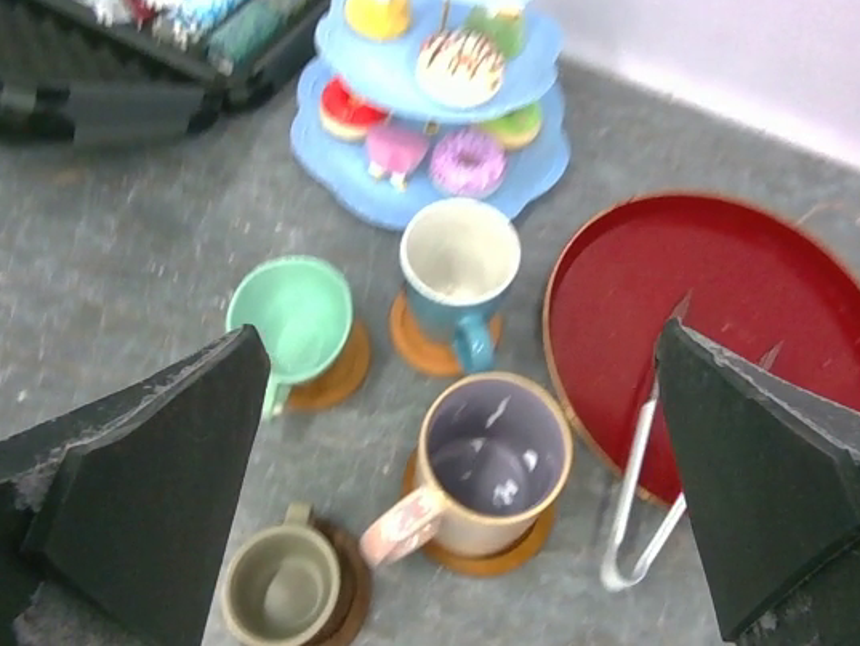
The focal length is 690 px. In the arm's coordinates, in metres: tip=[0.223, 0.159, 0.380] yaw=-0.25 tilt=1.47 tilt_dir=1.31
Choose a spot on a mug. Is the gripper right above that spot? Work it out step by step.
Mug: pixel (458, 241)
Going straight down, the gripper lands at: (407, 593)
Error right in the image ≈ 0.024 m
Error up in the image ≈ 0.218 m
Image right, in the arm's axes = (cos(yaw), sin(yaw)) = (cos(-0.25), sin(-0.25)) = (0.969, -0.247)
Image up, in the arm's axes = (-sin(yaw), cos(yaw)) = (0.247, 0.969)
Move = error right × image right + error up × image up = 0.024 × (0.969, -0.247) + 0.218 × (0.247, 0.969) = (0.077, 0.205) m
New position = tip + move = (0.223, 0.159) + (0.077, 0.205) = (0.300, 0.364) m
Length of the move = √(0.077² + 0.205²) = 0.219 m
Lined up (within 0.02 m)? 0.219 ≥ 0.02, so no
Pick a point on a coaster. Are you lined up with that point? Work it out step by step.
Coaster: pixel (430, 356)
Going straight down, the gripper lands at: (407, 593)
Error right in the image ≈ 0.010 m
Error up in the image ≈ 0.168 m
Image right, in the arm's axes = (cos(yaw), sin(yaw)) = (cos(-0.25), sin(-0.25)) = (0.969, -0.247)
Image up, in the arm's axes = (-sin(yaw), cos(yaw)) = (0.247, 0.969)
Move = error right × image right + error up × image up = 0.010 × (0.969, -0.247) + 0.168 × (0.247, 0.969) = (0.051, 0.160) m
New position = tip + move = (0.223, 0.159) + (0.051, 0.160) = (0.274, 0.319) m
Length of the move = √(0.051² + 0.160²) = 0.168 m
Lined up (within 0.02 m)? 0.168 ≥ 0.02, so no
